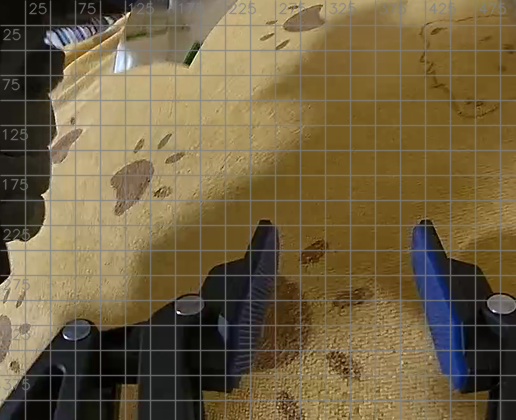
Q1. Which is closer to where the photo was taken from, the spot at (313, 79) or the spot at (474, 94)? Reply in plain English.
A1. the spot at (474, 94)

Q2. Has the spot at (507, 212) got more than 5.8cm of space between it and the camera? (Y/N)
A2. Y

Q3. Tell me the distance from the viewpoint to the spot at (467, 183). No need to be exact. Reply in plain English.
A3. Around 14cm.

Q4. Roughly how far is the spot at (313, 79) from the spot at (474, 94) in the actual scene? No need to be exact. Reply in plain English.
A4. Looks like 10cm.

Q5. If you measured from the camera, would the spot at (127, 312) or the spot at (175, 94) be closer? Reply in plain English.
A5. That would be the spot at (127, 312).

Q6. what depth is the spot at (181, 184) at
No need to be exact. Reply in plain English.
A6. Maybe 22cm.

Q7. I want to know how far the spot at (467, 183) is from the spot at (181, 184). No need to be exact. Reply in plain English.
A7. About 15cm apart.

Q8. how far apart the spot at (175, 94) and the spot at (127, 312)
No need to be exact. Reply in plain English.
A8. Around 18cm.

